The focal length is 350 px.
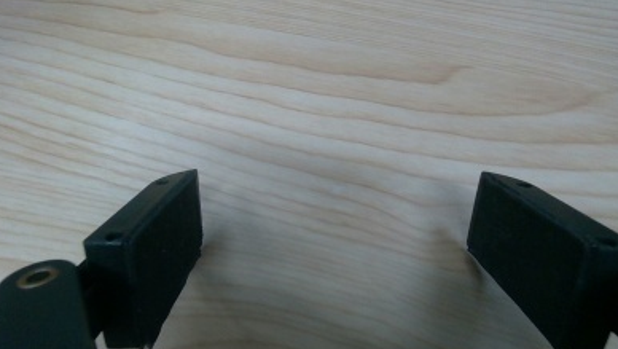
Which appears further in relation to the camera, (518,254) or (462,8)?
(462,8)

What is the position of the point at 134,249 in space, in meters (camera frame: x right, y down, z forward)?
(-0.031, 0.013, 0.060)

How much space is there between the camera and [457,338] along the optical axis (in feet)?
0.31

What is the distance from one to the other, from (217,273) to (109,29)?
4.72 inches

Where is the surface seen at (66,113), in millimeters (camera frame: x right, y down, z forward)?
(-90, -23, 125)

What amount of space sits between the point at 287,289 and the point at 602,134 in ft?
0.42

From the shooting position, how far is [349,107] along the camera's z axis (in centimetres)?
13.1

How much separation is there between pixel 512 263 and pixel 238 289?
70 millimetres

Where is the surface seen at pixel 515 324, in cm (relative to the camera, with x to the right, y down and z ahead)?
(5.7, 4.2, 9.7)

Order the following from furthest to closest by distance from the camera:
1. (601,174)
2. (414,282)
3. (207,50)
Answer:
(207,50), (601,174), (414,282)

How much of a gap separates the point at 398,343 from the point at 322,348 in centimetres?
2.1

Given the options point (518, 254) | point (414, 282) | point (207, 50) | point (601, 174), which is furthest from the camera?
point (207, 50)

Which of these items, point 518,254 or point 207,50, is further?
point 207,50

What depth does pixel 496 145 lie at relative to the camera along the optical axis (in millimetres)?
125

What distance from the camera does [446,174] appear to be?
0.12m

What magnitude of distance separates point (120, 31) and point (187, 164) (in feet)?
0.26

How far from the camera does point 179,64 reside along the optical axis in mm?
139

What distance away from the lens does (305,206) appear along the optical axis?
0.11m

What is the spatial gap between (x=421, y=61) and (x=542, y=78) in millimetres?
49

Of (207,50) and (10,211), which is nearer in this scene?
(10,211)

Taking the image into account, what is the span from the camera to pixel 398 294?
0.325 feet

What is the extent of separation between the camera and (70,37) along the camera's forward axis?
0.14 meters

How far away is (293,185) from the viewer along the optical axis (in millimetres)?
114
